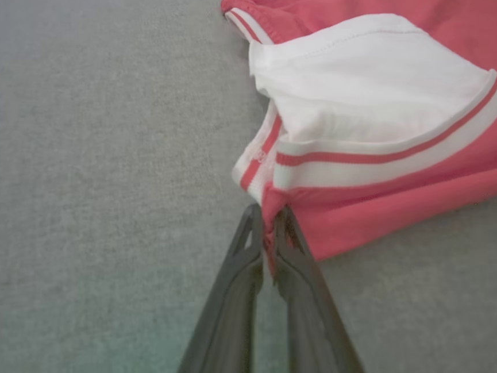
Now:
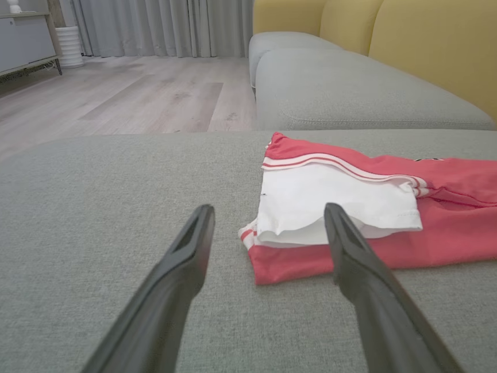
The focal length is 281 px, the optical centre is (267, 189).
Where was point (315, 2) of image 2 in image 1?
out of view
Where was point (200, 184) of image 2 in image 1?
[168, 47]
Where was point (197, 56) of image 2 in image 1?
out of view
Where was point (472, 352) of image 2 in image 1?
out of view
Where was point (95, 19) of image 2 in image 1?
out of view
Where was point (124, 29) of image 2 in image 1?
out of view
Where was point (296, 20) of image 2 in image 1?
out of view
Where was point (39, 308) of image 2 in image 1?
out of view
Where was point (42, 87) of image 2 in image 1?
out of view
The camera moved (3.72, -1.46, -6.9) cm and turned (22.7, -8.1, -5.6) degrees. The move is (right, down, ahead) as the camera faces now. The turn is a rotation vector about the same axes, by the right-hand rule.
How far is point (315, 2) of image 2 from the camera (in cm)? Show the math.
Match in image 1: out of view, so can't triangulate
Depth ≈ 241.0 cm
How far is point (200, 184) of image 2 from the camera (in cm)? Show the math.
Match in image 1: (168, 47)
Lens distortion: small
Corrected for the turn = (168, 47) rotated by (-22.7, 8.1, 5.6) degrees = (226, 166)
Shift in x = 226 − 200 = 26 px
Pixels from centre = 226 − 267 = -41 px
Depth = (focal length × move right − pixels from centre × move ahead) ÷ shift = (281 × 3.72 − (-41) × (-6.9)) ÷ 26 = (1045.32 − 282.9) ÷ 26 = 762.42 ÷ 26 = 29.3 cm
